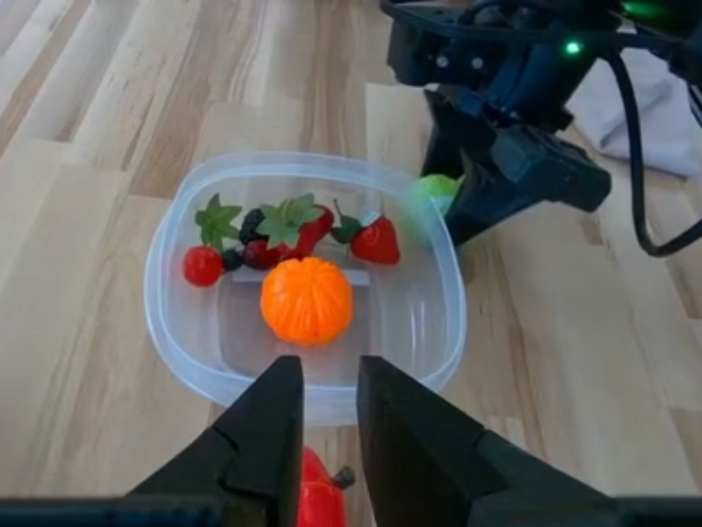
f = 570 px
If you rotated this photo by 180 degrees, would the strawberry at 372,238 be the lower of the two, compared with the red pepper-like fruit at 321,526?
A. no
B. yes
B. yes
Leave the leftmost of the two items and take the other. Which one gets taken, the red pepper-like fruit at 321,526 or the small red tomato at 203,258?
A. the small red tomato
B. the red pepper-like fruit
B. the red pepper-like fruit
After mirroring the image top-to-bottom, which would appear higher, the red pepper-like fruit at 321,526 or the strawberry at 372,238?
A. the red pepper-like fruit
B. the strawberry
A. the red pepper-like fruit
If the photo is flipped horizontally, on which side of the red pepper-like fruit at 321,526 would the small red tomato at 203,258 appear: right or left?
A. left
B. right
B. right
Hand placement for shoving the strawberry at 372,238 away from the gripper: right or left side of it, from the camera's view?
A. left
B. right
A. left
